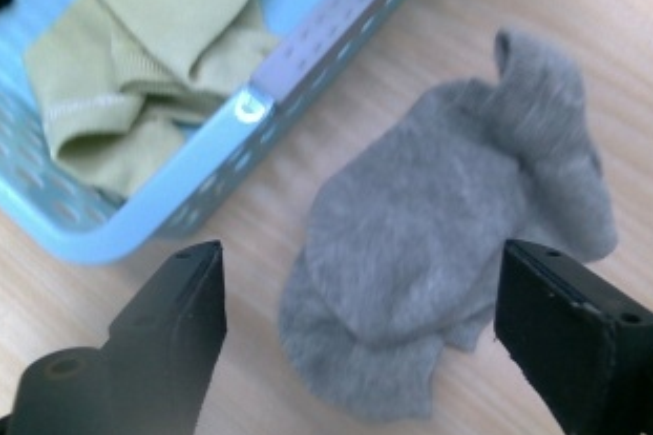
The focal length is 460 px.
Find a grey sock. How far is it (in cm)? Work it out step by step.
Location: (479, 175)
Opposite edges: (296, 366), (582, 115)
Size in pixels = sqrt((582 - 296)^2 + (366 - 115)^2) = 381 px
Real size: about 14.6 cm
Depth = focal length * real size / size in pixels = 460 * 14.6 / 381 = 17.6 cm
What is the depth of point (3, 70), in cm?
20.4
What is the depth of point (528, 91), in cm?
16.8
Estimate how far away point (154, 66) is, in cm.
18.3
